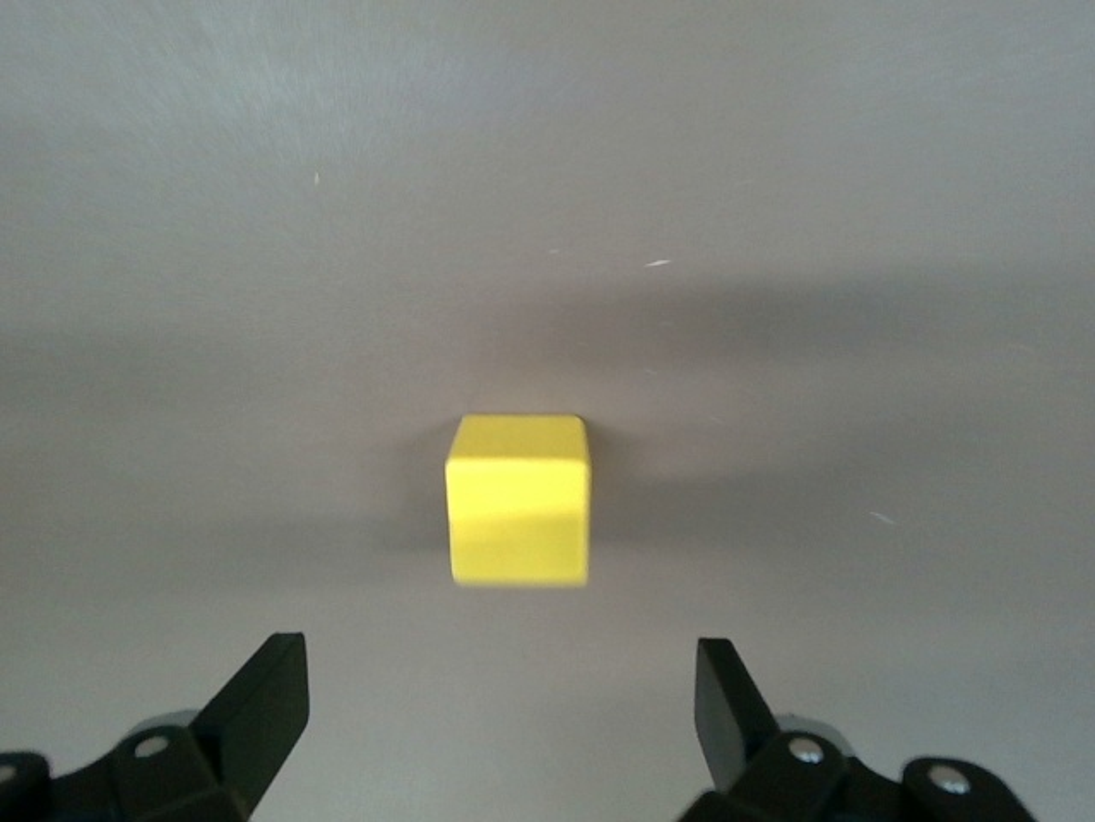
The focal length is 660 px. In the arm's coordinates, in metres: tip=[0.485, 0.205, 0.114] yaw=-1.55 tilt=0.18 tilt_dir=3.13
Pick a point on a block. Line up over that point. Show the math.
Block: at (517, 497)
Spot straight below the gripper: (519, 528)
Offset right in the image ≈ 0.000 m
Offset up in the image ≈ 0.012 m
Image right, in the arm's axes = (cos(yaw), sin(yaw)) = (cos(-1.55), sin(-1.55)) = (0.021, -1.000)
Image up, in the arm's axes = (-sin(yaw), cos(yaw)) = (1.000, 0.021)
Move = offset right × image right + offset up × image up = 0.000 × (0.021, -1.000) + 0.012 × (1.000, 0.021) = (0.012, 0.000) m
New position = tip + move = (0.485, 0.205) + (0.012, 0.000) = (0.497, 0.205) m
Distance to move = √(0.012² + 0.000²) = 0.012 m
Lined up before moving (within 0.02 m)? 0.012 < 0.02, so yes
